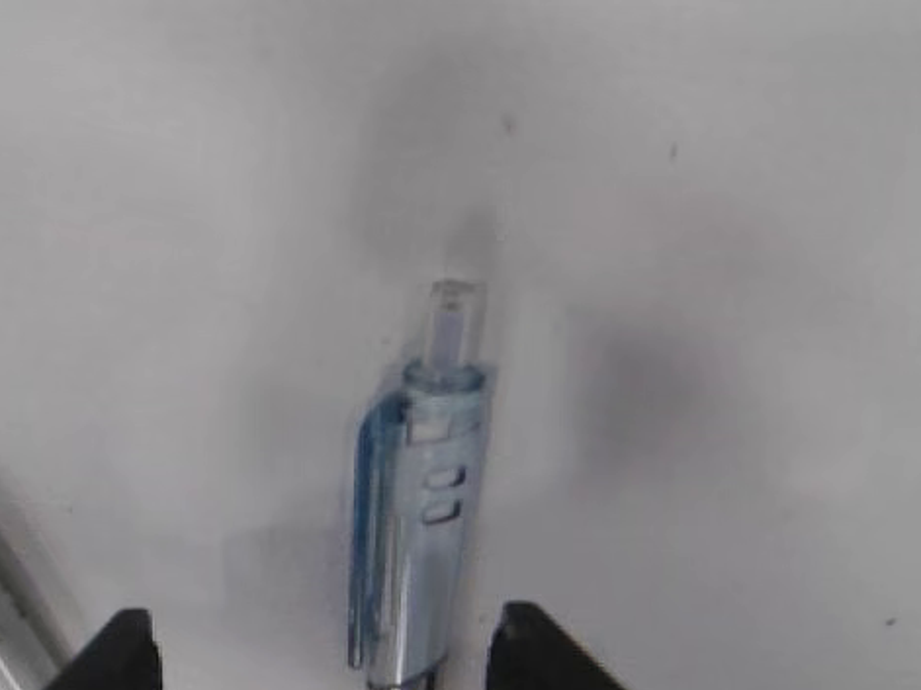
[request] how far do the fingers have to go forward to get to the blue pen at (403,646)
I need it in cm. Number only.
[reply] 1.2
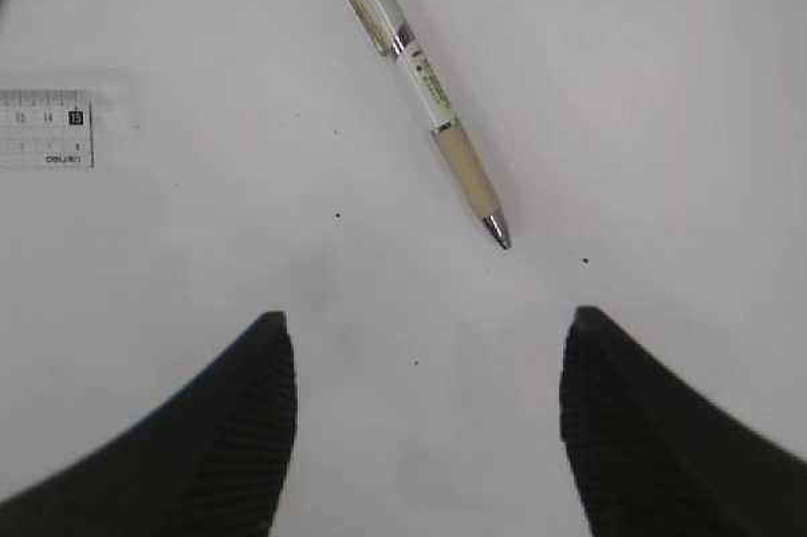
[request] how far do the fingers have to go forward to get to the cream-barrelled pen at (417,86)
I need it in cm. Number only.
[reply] 14.2
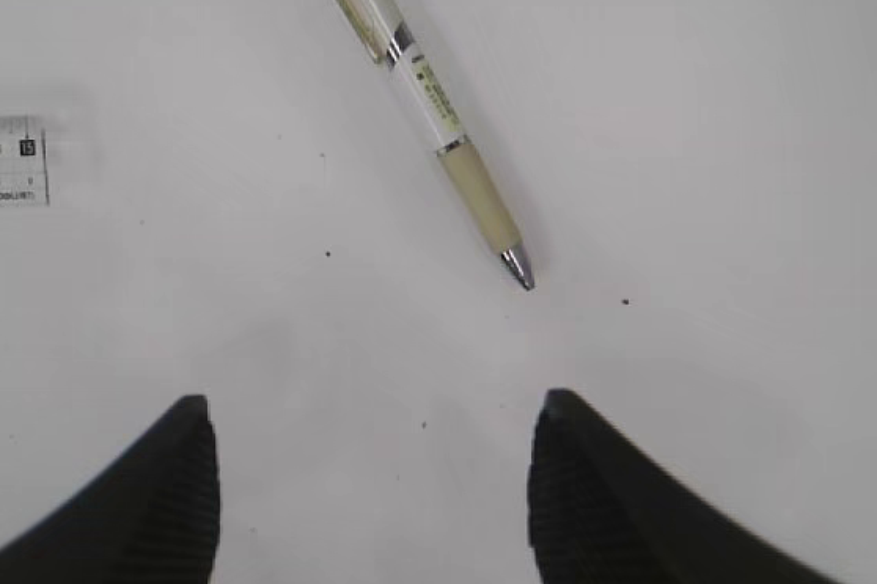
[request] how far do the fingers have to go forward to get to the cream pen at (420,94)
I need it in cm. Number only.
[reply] 14.2
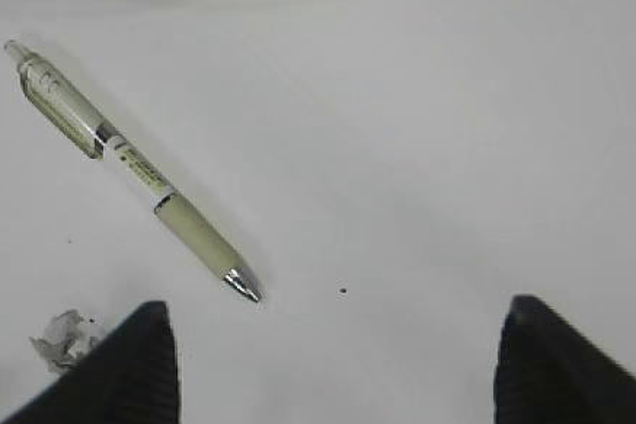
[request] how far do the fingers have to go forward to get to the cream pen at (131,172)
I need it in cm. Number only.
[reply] 16.0
